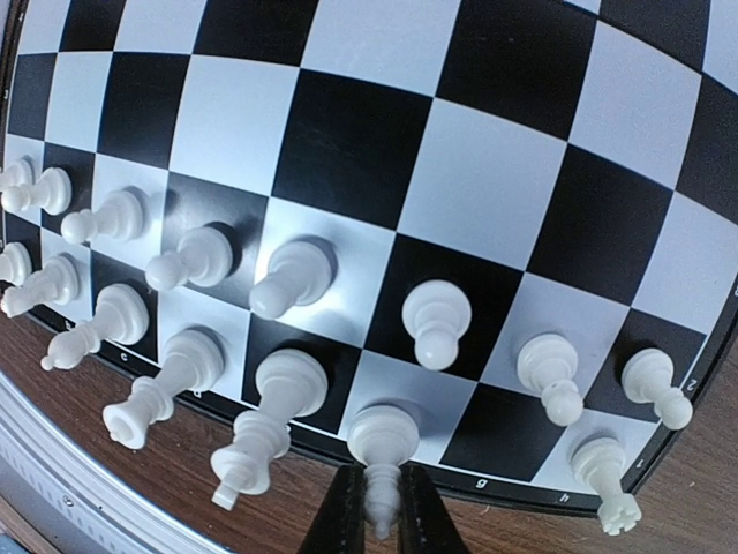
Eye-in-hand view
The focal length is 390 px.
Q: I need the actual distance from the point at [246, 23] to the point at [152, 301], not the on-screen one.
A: About 83 millimetres.
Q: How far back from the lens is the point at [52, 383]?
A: The depth is 157 millimetres.
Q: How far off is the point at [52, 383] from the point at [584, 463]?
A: They're about 246 millimetres apart.
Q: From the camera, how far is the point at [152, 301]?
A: 106 millimetres or so.
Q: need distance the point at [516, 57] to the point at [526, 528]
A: Best guess: 170 millimetres.
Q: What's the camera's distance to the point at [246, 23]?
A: 79 millimetres from the camera.
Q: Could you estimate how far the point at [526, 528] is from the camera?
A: Roughly 133 millimetres from the viewpoint.
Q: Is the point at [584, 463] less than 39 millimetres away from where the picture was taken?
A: nope
